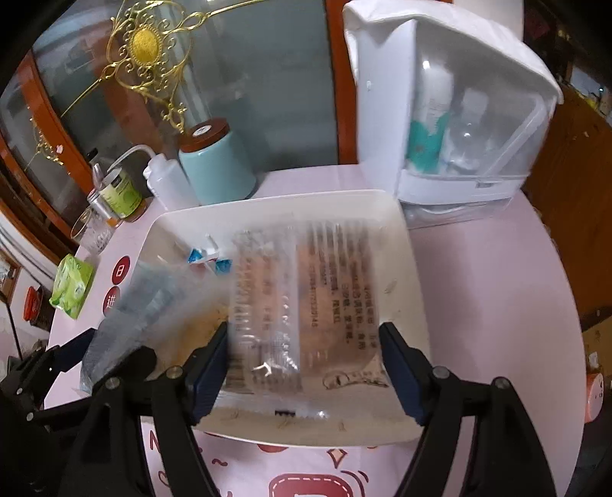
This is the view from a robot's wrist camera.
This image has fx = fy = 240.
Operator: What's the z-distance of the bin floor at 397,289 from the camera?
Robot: 23.2 cm.
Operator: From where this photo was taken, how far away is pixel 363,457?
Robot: 17.9 cm.
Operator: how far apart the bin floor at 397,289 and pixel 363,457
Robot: 18.8 cm.
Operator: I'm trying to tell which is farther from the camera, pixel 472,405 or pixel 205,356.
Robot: Pixel 205,356.
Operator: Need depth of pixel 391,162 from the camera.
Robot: 21.7 cm.
